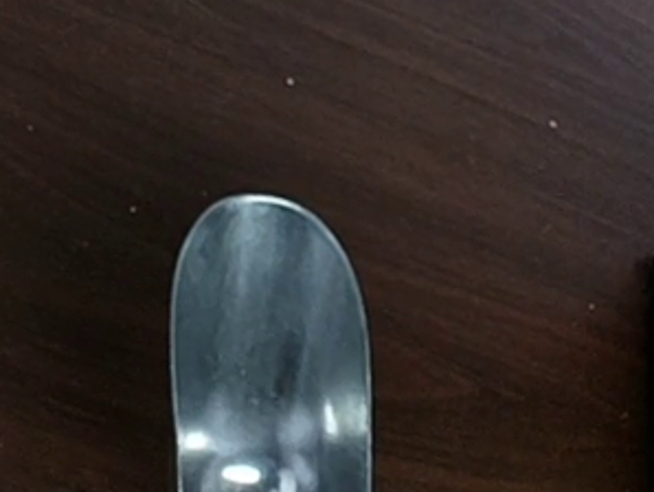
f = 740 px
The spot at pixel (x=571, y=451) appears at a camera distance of 11.0 inches.
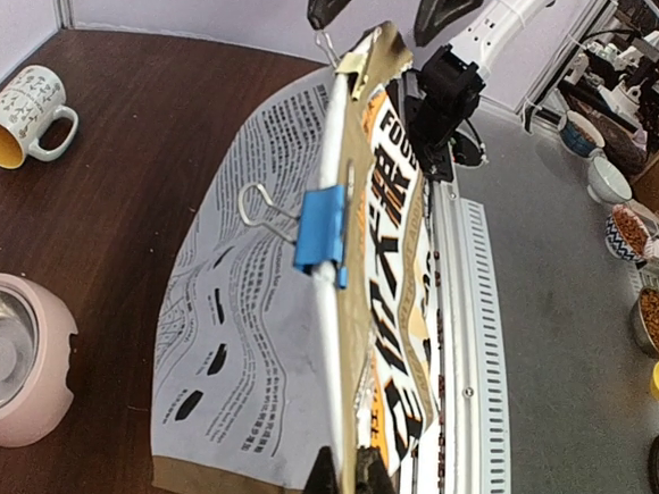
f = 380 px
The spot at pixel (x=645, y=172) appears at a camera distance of 88.1 inches.
